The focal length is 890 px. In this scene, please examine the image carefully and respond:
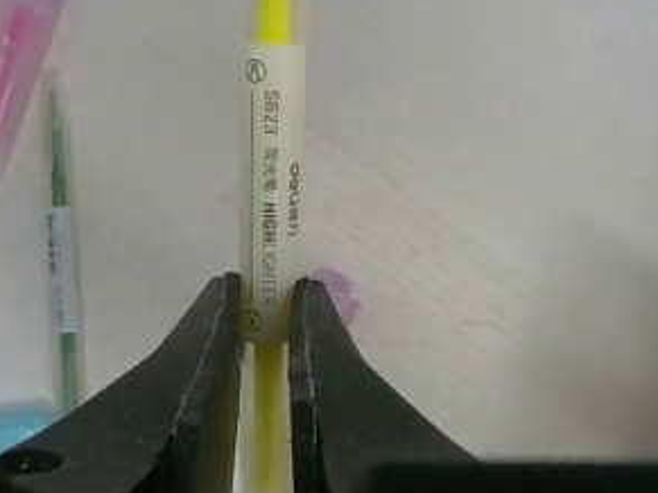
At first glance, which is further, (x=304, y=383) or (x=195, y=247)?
(x=195, y=247)

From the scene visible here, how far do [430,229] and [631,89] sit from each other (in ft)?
0.332

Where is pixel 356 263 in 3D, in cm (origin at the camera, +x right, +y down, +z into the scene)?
(1.1, 0.6, 35.2)

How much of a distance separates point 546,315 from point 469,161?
0.225 feet

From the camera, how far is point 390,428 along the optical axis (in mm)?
87

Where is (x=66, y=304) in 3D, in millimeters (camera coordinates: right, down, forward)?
(-102, 22, 342)

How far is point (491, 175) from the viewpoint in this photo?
0.356m

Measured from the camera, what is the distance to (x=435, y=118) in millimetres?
354

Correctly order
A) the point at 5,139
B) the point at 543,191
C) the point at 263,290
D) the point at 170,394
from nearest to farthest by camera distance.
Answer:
the point at 170,394 < the point at 263,290 < the point at 5,139 < the point at 543,191

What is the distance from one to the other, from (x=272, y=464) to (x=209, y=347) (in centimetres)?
6.0

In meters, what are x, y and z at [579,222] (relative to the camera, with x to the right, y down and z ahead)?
(0.101, -0.010, 0.359)

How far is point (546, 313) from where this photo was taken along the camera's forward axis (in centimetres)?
35.8

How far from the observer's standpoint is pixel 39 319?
34.2 cm

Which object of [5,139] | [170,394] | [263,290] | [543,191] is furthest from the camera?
[543,191]

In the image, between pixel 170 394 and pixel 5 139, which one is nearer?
pixel 170 394

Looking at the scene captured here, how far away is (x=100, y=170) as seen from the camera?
0.343m

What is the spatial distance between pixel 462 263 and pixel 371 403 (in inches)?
10.48

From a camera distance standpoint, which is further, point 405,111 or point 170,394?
point 405,111

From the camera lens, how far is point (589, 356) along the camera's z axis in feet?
1.180

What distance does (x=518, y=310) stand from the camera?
1.172ft

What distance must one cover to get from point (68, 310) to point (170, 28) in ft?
0.386

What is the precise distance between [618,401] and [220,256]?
0.556ft

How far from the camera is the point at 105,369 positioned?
34.4cm
